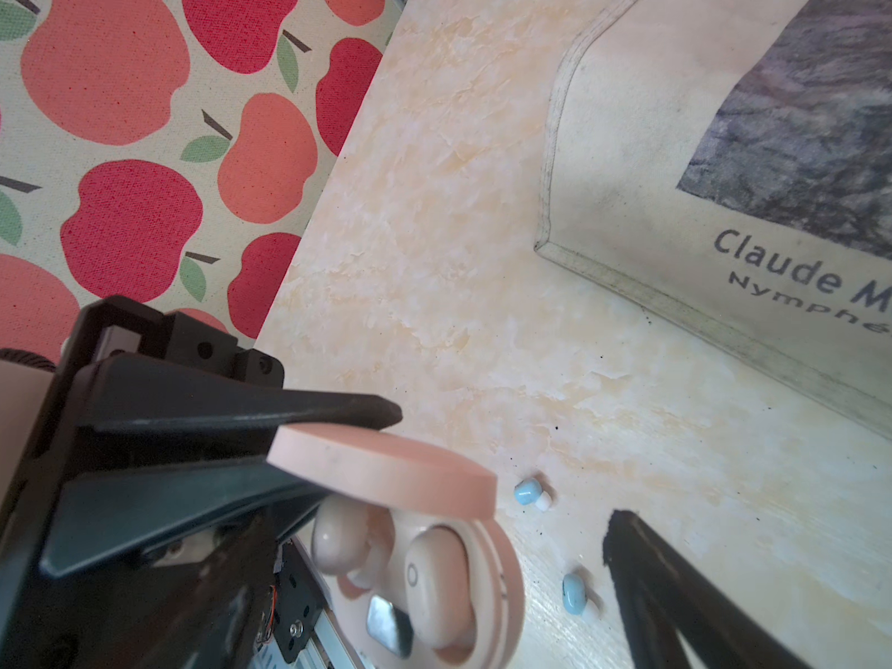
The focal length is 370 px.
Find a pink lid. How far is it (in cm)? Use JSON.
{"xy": [380, 468], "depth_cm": 7.3}
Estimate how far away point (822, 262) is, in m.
0.172
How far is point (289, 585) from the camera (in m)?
0.406
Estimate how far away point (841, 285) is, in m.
0.168
